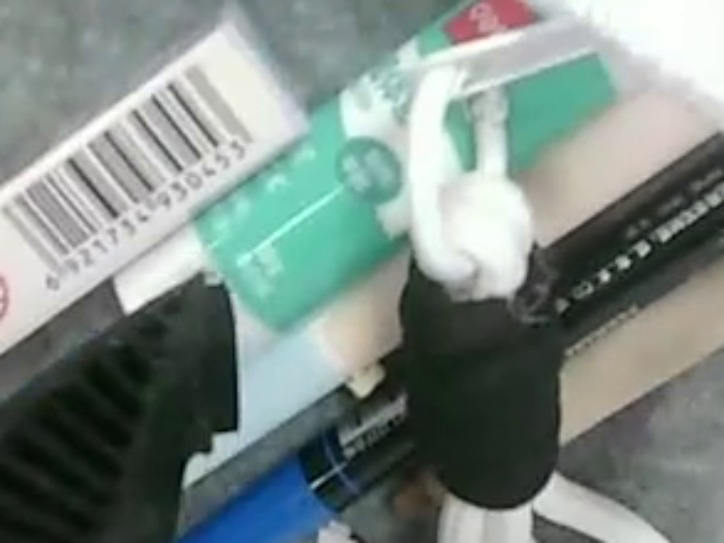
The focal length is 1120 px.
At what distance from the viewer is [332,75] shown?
134 mm

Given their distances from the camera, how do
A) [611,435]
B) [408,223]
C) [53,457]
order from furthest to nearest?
[611,435] > [408,223] > [53,457]

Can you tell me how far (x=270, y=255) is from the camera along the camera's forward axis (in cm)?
12.4

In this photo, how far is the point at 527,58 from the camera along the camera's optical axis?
0.344 feet

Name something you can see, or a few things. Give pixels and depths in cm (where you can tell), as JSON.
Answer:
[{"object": "black pen", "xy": [670, 235], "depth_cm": 13.2}, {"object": "green stick", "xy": [362, 178], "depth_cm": 12.1}, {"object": "stationery", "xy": [290, 230], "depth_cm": 12.3}, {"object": "blue pen", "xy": [250, 531], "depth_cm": 15.2}, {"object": "flat pack", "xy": [77, 213], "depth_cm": 12.3}, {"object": "white zip cord", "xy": [473, 225]}]

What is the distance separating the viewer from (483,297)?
114mm

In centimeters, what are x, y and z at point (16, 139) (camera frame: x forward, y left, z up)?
(13.6, 4.3, 1.6)

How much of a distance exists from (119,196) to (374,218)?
2.8 cm

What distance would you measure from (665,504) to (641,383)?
2.6 cm

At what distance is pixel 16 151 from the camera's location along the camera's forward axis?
137 mm

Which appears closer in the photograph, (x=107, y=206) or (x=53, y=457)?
(x=53, y=457)

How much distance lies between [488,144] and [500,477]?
3.8 cm

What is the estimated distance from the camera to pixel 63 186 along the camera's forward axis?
0.122m

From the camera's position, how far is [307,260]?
125mm

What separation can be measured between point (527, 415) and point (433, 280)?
2.0 centimetres

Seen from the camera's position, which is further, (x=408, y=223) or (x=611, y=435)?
(x=611, y=435)

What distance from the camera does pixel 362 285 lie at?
5.09 inches

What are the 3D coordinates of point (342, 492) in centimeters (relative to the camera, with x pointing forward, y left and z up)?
(14.9, 0.3, -2.8)
